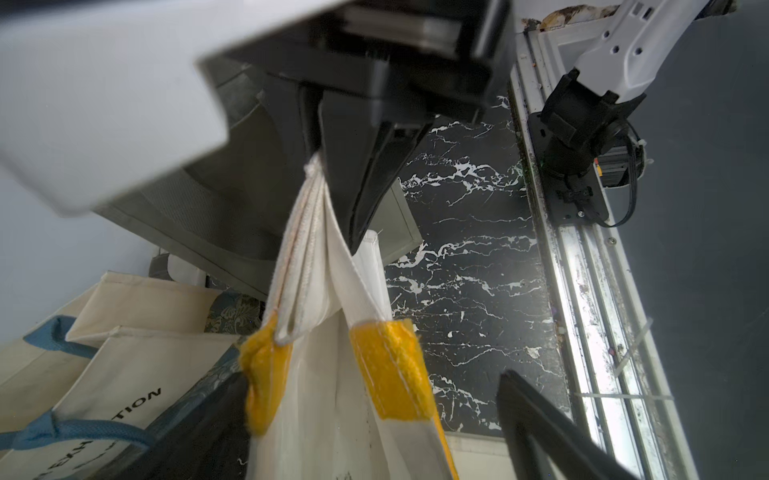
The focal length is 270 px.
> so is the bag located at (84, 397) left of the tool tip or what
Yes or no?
Yes.
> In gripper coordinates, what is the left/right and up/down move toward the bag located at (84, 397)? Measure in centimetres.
Move 25.0 centimeters to the left and 13.3 centimeters down.
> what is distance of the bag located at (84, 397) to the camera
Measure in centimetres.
23.0 centimeters or so.
